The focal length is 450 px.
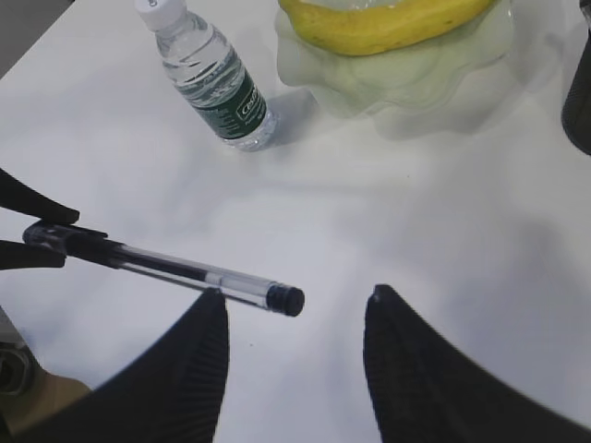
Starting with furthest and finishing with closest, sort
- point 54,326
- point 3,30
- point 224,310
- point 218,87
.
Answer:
1. point 3,30
2. point 54,326
3. point 218,87
4. point 224,310

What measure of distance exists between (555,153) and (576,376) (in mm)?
170

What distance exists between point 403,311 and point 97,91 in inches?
22.79

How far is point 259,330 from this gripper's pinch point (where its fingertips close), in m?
0.285

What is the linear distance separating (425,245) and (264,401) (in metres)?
0.182

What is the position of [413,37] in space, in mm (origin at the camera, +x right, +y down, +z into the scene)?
(110, -158, 432)

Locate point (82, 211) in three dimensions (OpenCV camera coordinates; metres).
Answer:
(-0.240, 0.009, 0.510)

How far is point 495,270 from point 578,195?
0.285 feet

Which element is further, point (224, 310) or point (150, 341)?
point (150, 341)

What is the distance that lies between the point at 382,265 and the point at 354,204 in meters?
0.063

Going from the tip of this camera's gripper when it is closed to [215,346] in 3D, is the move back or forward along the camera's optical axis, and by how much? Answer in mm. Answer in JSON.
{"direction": "back", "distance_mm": 19}

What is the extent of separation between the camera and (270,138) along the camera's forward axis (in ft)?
1.536

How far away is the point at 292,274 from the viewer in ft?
1.318

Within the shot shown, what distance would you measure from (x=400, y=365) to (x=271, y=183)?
0.366 m

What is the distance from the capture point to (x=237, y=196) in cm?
45.2

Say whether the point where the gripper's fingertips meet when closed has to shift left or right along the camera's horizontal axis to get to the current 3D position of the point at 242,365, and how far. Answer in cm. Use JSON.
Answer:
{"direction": "left", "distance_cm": 4.5}

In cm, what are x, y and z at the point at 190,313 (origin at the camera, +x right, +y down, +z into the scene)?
(-2.4, 2.4, 10.0)

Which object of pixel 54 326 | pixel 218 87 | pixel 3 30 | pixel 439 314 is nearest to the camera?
pixel 439 314

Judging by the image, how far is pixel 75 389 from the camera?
0.426 meters

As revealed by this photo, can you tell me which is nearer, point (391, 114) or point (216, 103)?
point (216, 103)

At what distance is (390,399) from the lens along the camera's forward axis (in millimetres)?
95

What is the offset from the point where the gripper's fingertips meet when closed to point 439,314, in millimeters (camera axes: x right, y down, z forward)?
(110, 60, 229)

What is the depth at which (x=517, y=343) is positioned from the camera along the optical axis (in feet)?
1.069

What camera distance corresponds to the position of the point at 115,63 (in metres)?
0.590

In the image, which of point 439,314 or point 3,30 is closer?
point 439,314

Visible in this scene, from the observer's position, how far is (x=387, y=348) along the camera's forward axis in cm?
9.5

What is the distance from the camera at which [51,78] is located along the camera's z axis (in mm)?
622
